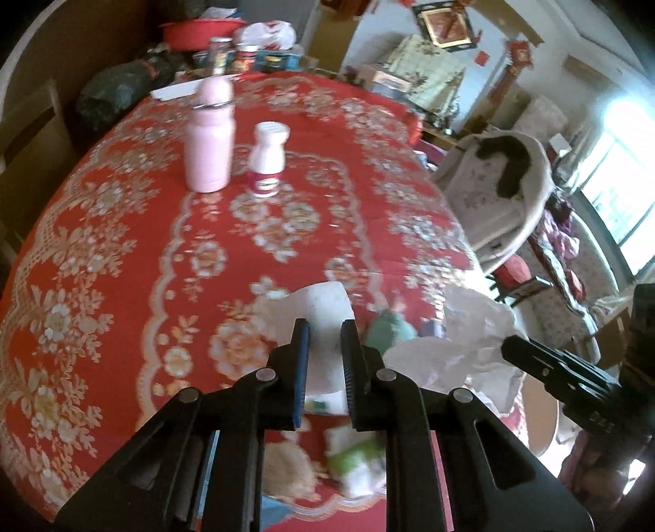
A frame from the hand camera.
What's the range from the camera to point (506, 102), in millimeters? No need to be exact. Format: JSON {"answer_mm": 2109}
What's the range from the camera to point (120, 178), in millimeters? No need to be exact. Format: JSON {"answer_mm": 296}
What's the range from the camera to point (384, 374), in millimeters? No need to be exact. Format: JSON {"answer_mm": 74}
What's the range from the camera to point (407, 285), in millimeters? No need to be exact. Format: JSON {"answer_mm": 344}
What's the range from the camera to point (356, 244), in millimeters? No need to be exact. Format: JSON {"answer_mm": 359}
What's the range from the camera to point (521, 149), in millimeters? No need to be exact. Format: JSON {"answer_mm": 626}
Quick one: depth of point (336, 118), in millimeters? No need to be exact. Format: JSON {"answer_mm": 612}
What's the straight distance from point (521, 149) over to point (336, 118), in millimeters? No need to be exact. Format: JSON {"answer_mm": 680}
